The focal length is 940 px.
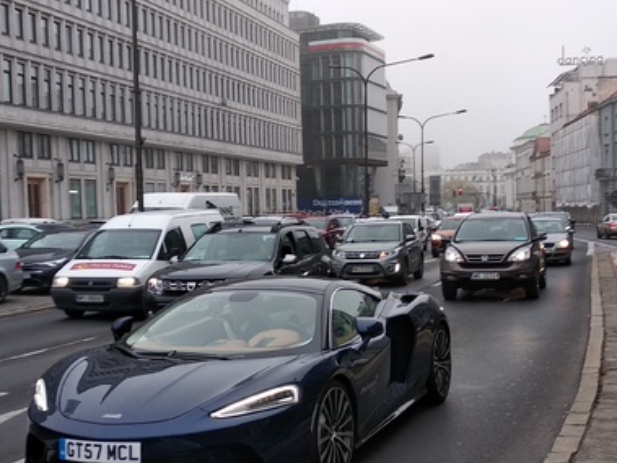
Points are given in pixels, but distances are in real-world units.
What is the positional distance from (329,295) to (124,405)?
201cm

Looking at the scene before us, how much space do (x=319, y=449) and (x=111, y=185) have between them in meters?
63.4

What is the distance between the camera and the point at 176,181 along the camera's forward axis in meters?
74.7

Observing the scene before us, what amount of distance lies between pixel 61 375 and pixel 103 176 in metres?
62.2

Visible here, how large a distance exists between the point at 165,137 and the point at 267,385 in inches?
2722

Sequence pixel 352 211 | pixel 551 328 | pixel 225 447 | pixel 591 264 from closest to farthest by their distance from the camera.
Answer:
pixel 225 447, pixel 551 328, pixel 591 264, pixel 352 211

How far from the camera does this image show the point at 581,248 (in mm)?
42350

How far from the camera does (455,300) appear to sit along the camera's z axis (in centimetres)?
1831

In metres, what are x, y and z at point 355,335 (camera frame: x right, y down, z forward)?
(0.34, 0.74, 6.72)

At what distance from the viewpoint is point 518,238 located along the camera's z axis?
61.1 ft

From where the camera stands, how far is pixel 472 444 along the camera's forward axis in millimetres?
7042

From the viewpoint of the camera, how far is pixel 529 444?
6.98 meters

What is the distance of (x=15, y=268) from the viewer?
20124 millimetres

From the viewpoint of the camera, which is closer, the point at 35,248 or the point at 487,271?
the point at 487,271

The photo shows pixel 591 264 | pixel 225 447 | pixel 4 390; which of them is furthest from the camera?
pixel 591 264

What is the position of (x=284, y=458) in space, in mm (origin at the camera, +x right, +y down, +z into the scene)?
(-138, 1292, 5334)

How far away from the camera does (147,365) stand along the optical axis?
5.94 metres

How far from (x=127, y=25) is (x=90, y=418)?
2627 inches

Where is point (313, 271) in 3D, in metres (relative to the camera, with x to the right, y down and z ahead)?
(0.09, 0.74, 17.34)

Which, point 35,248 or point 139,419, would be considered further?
point 35,248

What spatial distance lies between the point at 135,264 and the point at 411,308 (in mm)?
9401

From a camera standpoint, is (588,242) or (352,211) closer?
(588,242)

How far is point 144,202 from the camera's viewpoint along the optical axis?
29.3m
